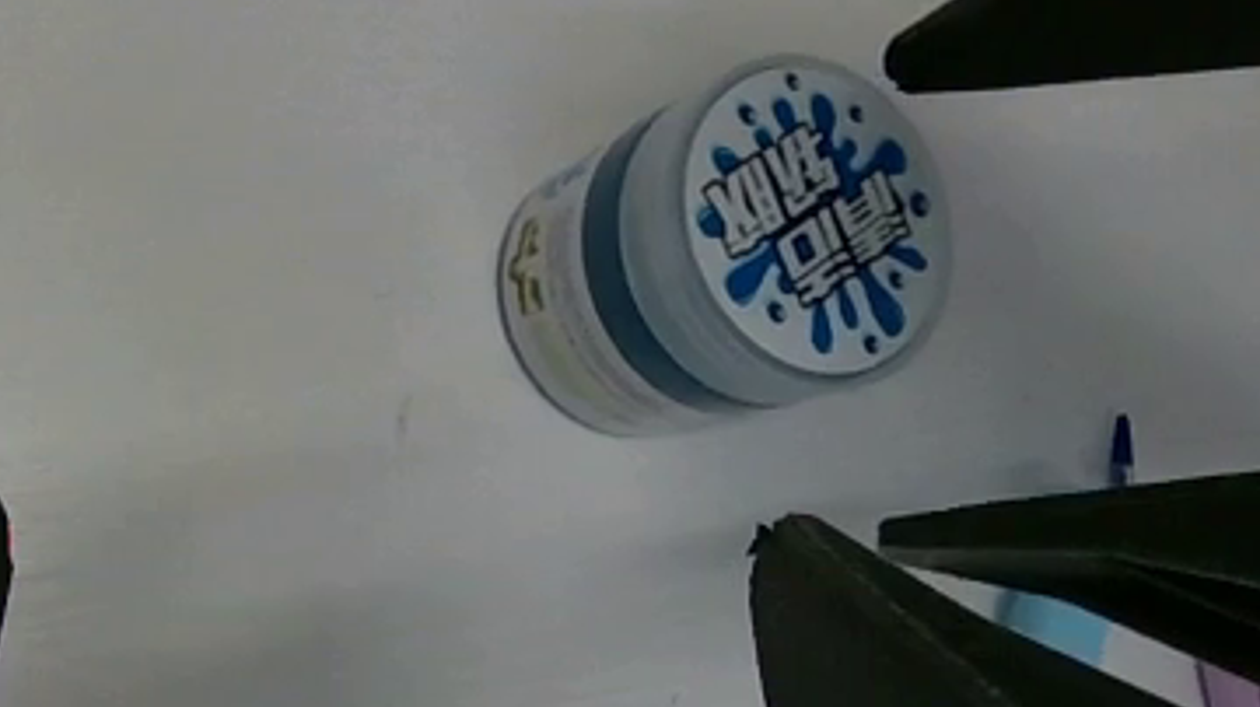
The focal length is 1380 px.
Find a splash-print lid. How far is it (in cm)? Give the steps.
Position in the image: (813, 187)
Edges: (743, 73), (887, 361)
Apparent size = √((887 − 743)² + (361 − 73)²) = 322 px
Real size ≈ 5.9 cm
Distance from the camera = focal length × real size ÷ apparent size = 1380 × 5.9 ÷ 322 = 25.3 cm
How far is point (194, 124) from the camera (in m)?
0.28
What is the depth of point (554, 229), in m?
0.28
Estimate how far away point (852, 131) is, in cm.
25.8
